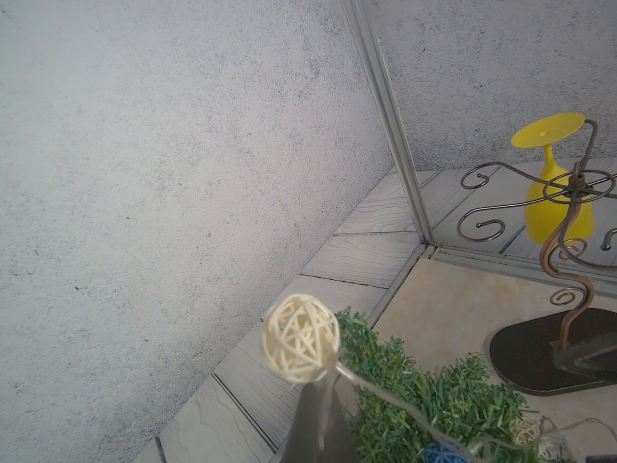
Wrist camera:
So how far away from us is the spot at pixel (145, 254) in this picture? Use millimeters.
386 mm, roughly.

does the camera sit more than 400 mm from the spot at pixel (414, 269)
yes

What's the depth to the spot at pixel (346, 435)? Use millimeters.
About 66 mm from the camera.

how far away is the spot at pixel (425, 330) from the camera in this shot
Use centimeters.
I'd say 58.2 cm.

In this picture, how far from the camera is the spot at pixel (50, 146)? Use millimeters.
Roughly 315 mm from the viewpoint.

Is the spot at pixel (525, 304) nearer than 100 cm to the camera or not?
yes

